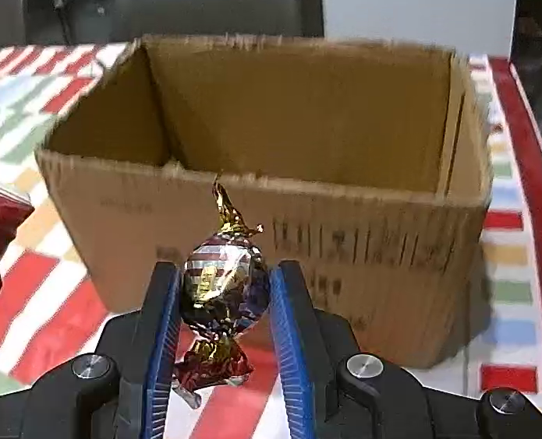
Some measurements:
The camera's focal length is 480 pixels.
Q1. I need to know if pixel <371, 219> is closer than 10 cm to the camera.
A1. no

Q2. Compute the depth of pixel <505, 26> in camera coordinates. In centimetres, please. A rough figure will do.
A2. about 121 cm

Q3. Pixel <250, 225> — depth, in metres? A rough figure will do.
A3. about 0.22 m

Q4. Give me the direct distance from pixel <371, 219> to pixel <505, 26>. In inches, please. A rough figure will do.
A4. about 52 in

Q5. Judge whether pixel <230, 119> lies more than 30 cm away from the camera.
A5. yes

